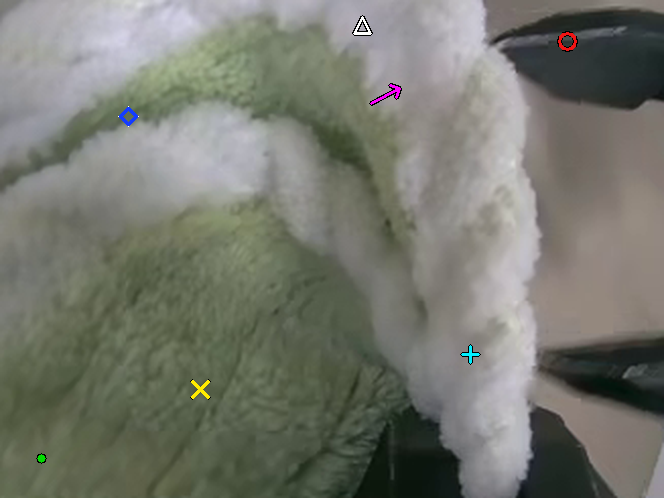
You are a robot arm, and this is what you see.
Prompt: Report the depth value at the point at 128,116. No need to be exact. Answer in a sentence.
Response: The point at 128,116 appears at a camera distance of 92 millimeters.

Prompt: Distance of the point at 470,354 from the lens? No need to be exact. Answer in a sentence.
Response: The estimated depth of the point at 470,354 from the camera is 69 millimeters.

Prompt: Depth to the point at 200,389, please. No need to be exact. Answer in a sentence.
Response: The distance between the lens and the point at 200,389 is 86 millimeters.

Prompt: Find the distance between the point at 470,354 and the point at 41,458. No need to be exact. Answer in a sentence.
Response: The vector from the point at 470,354 to the point at 41,458 has a length of 41 millimeters.

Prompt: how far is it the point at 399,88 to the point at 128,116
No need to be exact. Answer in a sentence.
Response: The direct distance between the point at 399,88 and the point at 128,116 works out to 31 millimeters.

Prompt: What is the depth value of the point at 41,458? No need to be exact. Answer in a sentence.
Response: From the viewpoint of this photo, the point at 41,458 is 75 millimeters away.

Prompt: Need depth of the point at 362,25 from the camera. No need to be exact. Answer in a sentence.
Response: The z-distance from the camera to the point at 362,25 is 86 millimeters.

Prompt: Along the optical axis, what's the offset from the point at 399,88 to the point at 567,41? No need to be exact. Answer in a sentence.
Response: The depth of the point at 567,41 exceeds that of the point at 399,88 by 114 millimeters.

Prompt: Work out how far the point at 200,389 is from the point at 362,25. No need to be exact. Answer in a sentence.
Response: Measured in 3D, the distance from the point at 200,389 to the point at 362,25 is 42 millimeters.

